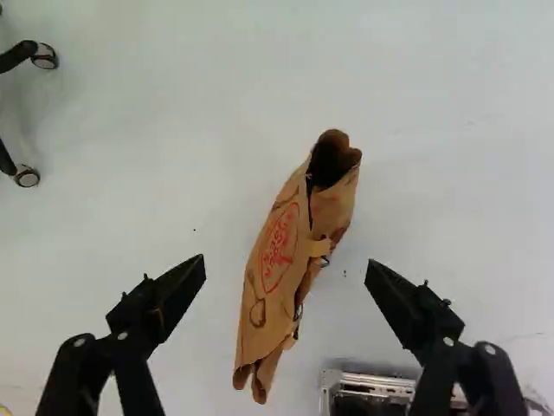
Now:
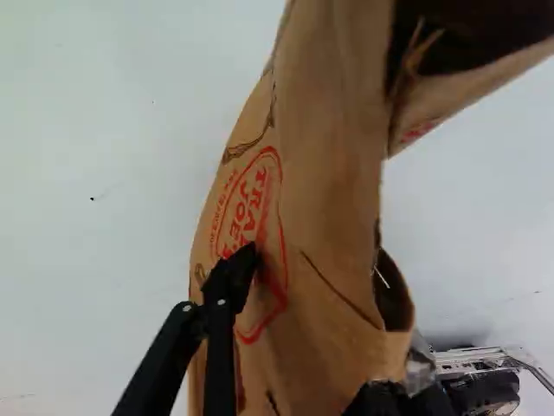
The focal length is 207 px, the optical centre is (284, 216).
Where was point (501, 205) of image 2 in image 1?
[476, 248]
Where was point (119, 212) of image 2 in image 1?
[207, 239]
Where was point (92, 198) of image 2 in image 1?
[194, 230]
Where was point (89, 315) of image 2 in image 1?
hidden
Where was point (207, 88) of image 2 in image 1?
[267, 172]
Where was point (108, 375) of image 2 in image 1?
[164, 372]
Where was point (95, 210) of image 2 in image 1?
[194, 238]
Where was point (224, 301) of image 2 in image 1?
on the gripper
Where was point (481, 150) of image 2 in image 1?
[446, 207]
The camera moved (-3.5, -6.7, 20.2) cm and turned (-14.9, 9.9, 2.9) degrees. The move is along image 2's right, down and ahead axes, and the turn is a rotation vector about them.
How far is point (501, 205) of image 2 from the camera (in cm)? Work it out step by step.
Same point in image 1: (476, 248)
Lens distortion: too large to triangulate
Estimated depth ≈ 40.3 cm
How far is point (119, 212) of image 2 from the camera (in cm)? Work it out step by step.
Same point in image 1: (207, 239)
Lens distortion: small
With the camera's turn undone = (207, 239) rotated by (14.9, -9.9, -2.9) degrees = (163, 190)
Disparity in x = 163 − 119 = 44 px
Pixels from centre = 163 − 284 = -121 px
Depth = (focal length × move right − pixels from centre × move ahead) ÷ disparity = (207 × (-3.5) − (-121) × 20.2) ÷ 44 = (-724.5 − (-2444.2)) ÷ 44 = 1719.7 ÷ 44 = 39.1 cm
